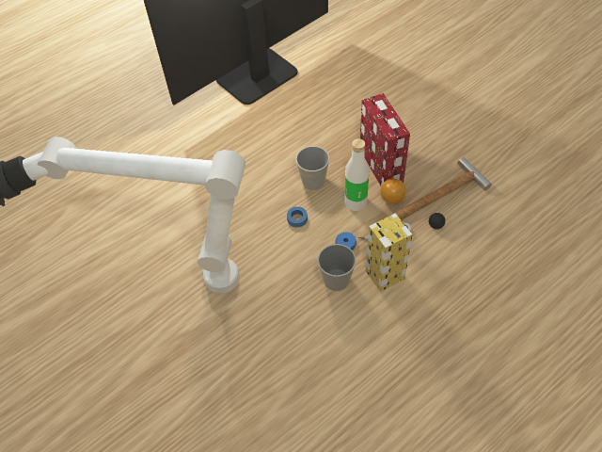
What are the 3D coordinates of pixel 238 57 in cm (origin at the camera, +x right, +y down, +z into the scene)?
(-18.6, -49.8, 193.6)

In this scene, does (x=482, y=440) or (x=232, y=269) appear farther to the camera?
(x=232, y=269)

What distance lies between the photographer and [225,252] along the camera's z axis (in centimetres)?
150.8

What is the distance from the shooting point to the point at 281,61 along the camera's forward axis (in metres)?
2.07

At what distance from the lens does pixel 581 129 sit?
186.7cm

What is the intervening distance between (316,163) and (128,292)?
60.1cm

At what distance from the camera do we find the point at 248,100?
1.98 meters

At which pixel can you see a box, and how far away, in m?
[388, 251], 1.451 m

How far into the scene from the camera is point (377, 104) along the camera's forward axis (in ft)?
5.52

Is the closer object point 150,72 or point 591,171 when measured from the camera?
point 591,171

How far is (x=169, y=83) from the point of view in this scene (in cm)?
181.1

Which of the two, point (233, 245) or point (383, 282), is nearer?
point (383, 282)

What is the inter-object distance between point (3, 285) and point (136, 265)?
0.34 metres

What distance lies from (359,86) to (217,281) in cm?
80.1

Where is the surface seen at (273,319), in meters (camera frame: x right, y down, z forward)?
(-0.066, 0.224, 1.559)

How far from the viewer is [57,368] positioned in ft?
4.95

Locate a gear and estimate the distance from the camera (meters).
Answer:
[346,239], 1.669 meters

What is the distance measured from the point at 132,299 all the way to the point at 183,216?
27.2cm

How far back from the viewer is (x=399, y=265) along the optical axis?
1.53m
